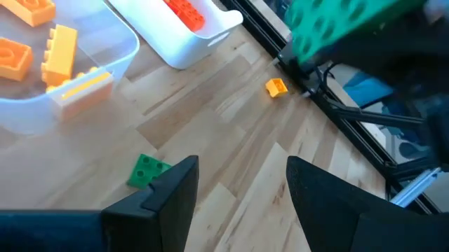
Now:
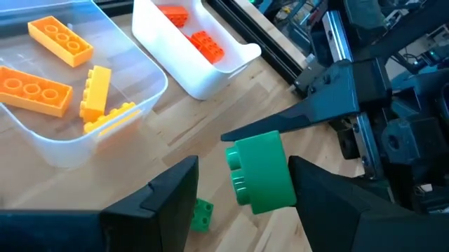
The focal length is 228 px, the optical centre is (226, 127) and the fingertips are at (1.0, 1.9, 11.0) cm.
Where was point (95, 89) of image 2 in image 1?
[58, 50]
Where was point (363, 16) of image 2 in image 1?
out of view
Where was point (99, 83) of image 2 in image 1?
[63, 44]
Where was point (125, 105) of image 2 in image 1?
[93, 69]
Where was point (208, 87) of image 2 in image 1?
[187, 55]
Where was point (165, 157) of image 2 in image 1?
[140, 126]
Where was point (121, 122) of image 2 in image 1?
[88, 84]
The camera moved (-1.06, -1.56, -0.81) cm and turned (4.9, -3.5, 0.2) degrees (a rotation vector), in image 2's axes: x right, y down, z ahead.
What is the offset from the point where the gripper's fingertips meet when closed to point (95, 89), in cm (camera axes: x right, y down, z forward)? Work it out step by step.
Same point in image 1: (58, 50)
Lens distortion: small
Without the rotation = (58, 50) rotated by (-4.9, 3.5, -0.2) degrees = (82, 74)
Shift in y = 74 - 89 = -15 px
Pixels from centre = 74 - 127 = -53 px
Depth = (focal length * move down - pixels from centre * move ahead) / shift = (228 * (-1.56) - (-53) * (-0.81)) / (-15) = (-355.68 - 42.93) / (-15) = -398.61 / (-15) = 26.6 cm
Right of the camera: about -15.4 cm
Down from the camera: about -4.6 cm
From the fingertips = (right, down, depth) - fingertips = (-15.4, -4.6, 26.6) - (1.0, 1.9, 11.0) = (-16.4, -6.5, 15.6) cm
Would closing now pinch that exact spot? no
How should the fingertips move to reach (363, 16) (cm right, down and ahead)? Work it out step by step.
Same point in image 1: out of view, so can't triangulate
Depth: about 15.3 cm
Right of the camera: about 9.3 cm
Down from the camera: about -7.6 cm
From the fingertips = (right, down, depth) - fingertips = (9.3, -7.6, 15.3) - (1.0, 1.9, 11.0) = (8.3, -9.5, 4.3) cm
Would closing now pinch that exact spot? no
